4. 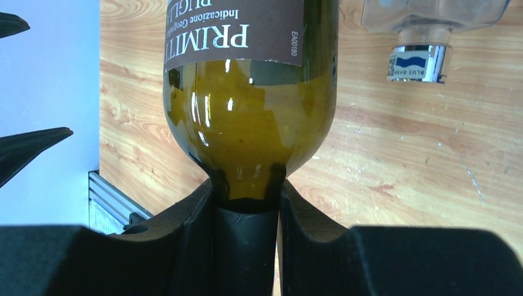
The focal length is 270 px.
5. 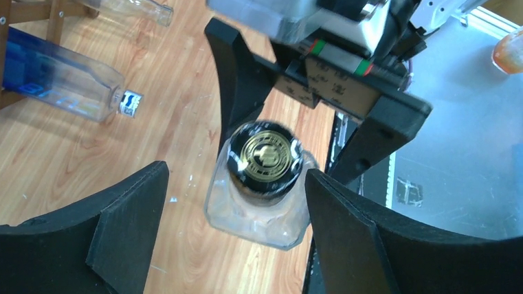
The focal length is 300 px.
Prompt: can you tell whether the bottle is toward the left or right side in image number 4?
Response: Right

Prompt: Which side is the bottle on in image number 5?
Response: Left

